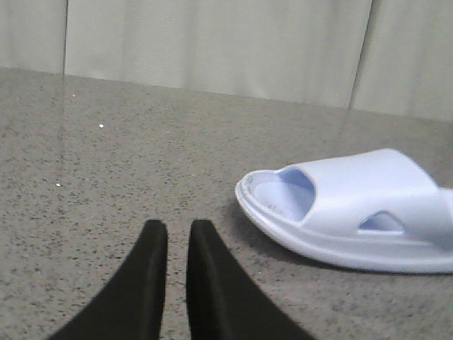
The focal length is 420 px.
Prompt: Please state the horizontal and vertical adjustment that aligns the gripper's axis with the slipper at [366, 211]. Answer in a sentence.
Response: Move 12.0 cm to the right and 7.0 cm down.

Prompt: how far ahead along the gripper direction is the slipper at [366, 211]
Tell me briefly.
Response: About 13.5 cm.

